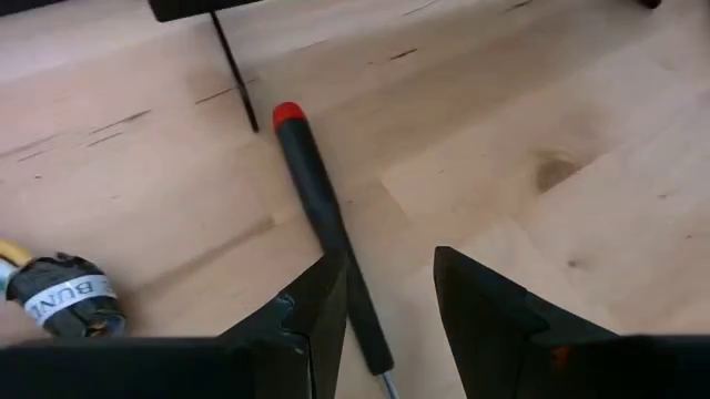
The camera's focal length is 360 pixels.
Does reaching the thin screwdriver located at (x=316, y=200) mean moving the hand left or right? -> left
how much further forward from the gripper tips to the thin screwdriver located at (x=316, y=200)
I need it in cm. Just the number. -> 2.7
